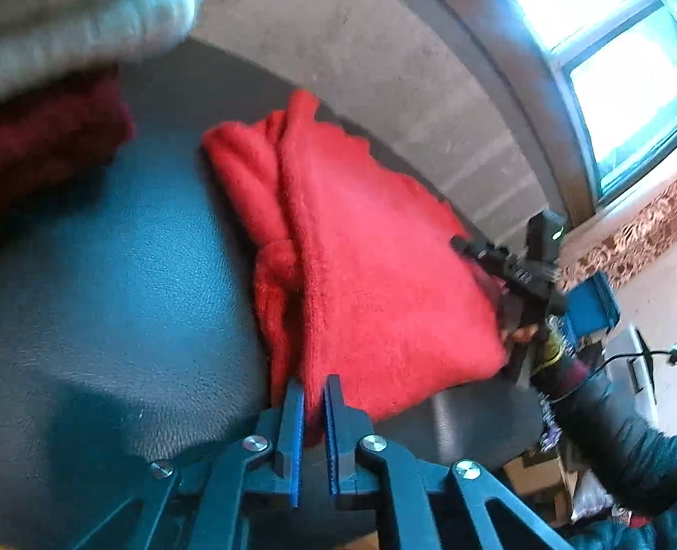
From where the camera is, is the point at x=201, y=130 the more distant one compared to the point at x=241, y=68?
Answer:
no
Could you estimate how far the point at x=255, y=451 is from the camera (cm)?
Answer:
6.8 cm
How far do you reckon the point at x=152, y=351 is from the point at x=343, y=467 (cm)?
Answer:
10.2 cm
